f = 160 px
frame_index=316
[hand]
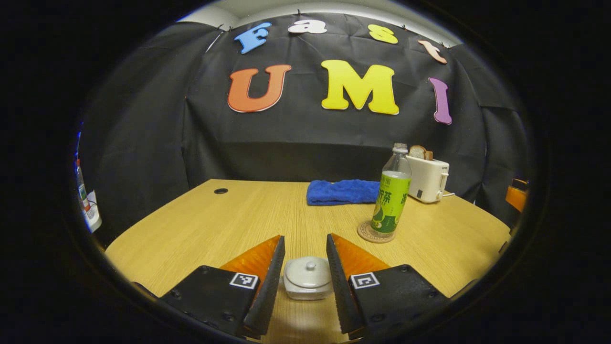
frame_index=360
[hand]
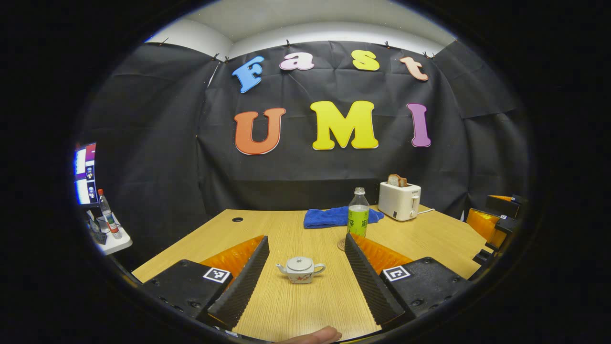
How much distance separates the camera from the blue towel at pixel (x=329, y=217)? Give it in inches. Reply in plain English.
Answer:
As far as I can tell, the blue towel at pixel (x=329, y=217) is 23.4 inches from the camera.
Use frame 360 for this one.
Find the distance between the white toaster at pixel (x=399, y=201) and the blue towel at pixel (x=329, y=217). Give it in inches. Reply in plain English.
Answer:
Measured in 3D, the distance from the white toaster at pixel (x=399, y=201) to the blue towel at pixel (x=329, y=217) is 11.6 inches.
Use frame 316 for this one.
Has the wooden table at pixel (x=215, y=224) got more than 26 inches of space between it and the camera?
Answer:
No.
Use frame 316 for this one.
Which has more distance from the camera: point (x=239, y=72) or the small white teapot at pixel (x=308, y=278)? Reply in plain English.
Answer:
When the small white teapot at pixel (x=308, y=278) and point (x=239, y=72) are compared by camera distance, the farther is point (x=239, y=72).
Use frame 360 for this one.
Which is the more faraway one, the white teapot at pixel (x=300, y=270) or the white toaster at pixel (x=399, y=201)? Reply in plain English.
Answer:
Between the white toaster at pixel (x=399, y=201) and the white teapot at pixel (x=300, y=270), the one that lies farther from the camera is the white toaster.
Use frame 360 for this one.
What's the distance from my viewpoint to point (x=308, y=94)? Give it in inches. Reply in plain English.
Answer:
Seen from the camera, point (x=308, y=94) lies at a depth of 29.4 inches.
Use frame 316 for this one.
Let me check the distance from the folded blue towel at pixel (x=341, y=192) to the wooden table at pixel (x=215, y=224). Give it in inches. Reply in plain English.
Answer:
From the folded blue towel at pixel (x=341, y=192) to the wooden table at pixel (x=215, y=224) it is 14.4 inches.
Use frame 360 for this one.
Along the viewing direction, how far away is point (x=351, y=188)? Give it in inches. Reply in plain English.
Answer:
The distance between the lens and point (x=351, y=188) is 28.9 inches.
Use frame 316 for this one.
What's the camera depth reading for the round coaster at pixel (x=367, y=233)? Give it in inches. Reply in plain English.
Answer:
From where the picture was taken, the round coaster at pixel (x=367, y=233) is about 10.8 inches away.
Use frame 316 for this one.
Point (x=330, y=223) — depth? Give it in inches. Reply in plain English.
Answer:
From where the picture was taken, point (x=330, y=223) is about 13.0 inches away.
